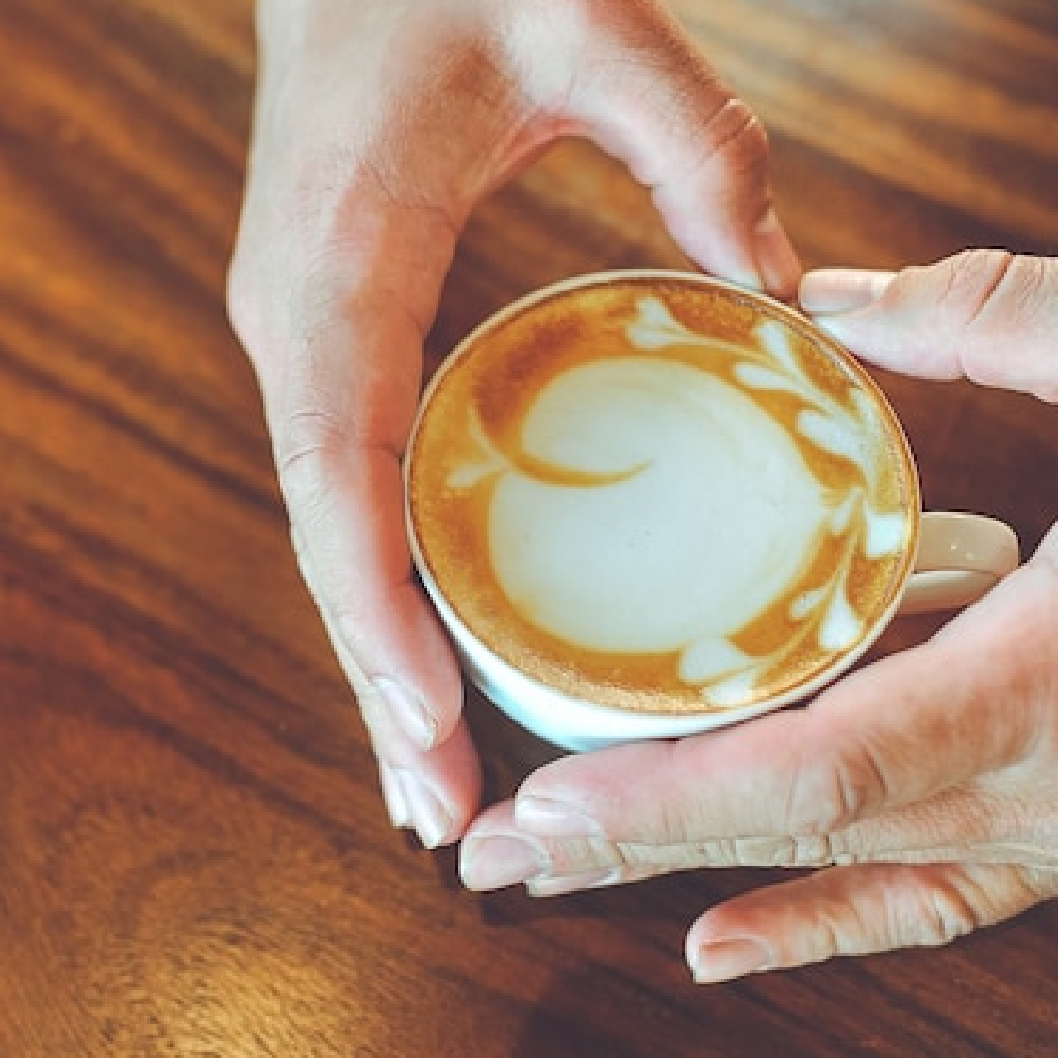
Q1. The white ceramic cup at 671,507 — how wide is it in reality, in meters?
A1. Close to 0.081 meters.

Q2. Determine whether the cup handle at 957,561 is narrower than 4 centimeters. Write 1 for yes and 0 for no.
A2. 1

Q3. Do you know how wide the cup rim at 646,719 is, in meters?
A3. Somewhere near 0.083 meters.

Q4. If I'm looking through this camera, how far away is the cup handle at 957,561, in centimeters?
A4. Roughly 34.7 centimeters from the viewpoint.

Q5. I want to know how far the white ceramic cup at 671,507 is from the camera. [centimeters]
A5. It's roughly 35.2 centimeters from the lens.

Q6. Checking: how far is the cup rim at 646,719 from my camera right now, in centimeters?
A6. Around 32.8 centimeters.

